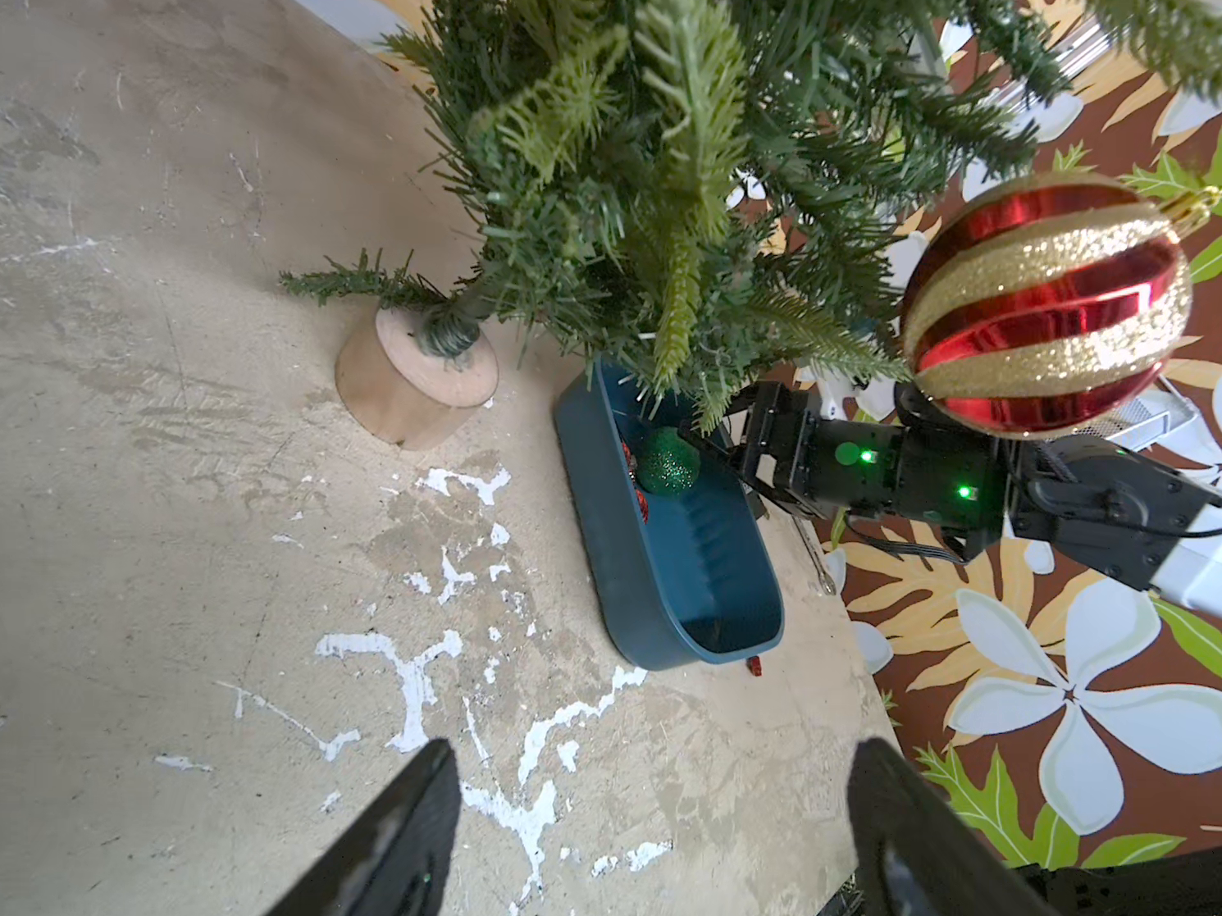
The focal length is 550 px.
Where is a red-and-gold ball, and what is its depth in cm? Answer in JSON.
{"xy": [1046, 304], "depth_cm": 15.8}
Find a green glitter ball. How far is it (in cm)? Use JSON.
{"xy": [669, 458], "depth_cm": 46.9}
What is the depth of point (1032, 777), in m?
0.639
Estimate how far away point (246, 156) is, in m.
0.331
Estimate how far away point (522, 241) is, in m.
0.151
